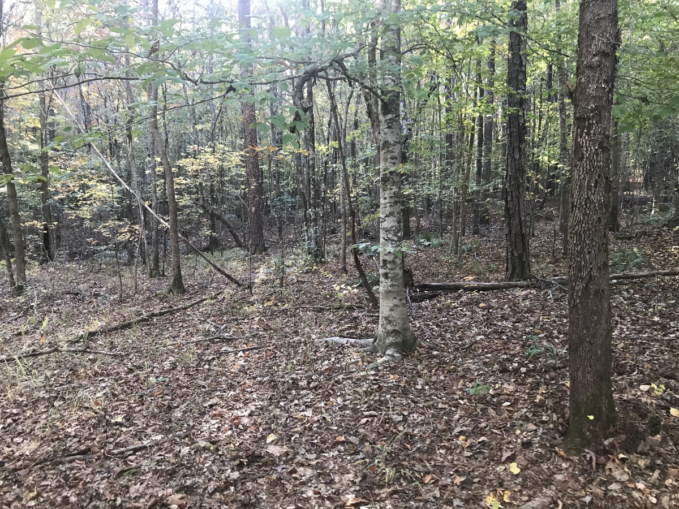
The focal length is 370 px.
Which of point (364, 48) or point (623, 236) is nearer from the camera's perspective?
point (364, 48)

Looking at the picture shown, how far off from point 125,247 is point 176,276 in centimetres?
1335

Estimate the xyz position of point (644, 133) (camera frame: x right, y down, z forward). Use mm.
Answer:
(10373, -4124, 12500)

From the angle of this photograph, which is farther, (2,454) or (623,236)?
(623,236)

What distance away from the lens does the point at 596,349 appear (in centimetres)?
326

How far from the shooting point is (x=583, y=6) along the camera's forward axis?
10.4 ft

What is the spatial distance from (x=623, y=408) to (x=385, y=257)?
3107 mm

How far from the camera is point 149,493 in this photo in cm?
339

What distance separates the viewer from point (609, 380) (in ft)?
11.0

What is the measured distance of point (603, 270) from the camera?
3.15 m

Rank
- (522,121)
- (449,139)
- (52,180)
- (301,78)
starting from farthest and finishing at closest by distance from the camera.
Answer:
(449,139) → (52,180) → (522,121) → (301,78)

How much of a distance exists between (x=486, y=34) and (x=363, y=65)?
1.50 m

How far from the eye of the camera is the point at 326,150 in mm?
13305

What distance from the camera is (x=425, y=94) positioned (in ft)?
15.5

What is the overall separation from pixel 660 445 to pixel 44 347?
9417 mm

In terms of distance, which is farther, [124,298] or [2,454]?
[124,298]

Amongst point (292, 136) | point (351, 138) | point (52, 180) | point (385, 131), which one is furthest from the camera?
point (52, 180)

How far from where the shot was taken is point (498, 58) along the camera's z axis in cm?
1148

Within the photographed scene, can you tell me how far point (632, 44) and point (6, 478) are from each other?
9.42 meters

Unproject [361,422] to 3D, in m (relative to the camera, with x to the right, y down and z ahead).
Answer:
(0.25, 1.96, 4.27)

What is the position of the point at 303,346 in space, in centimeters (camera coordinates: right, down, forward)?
(-63, 160, 636)

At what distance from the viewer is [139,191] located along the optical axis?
40.3ft

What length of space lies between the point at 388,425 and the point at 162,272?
1283cm
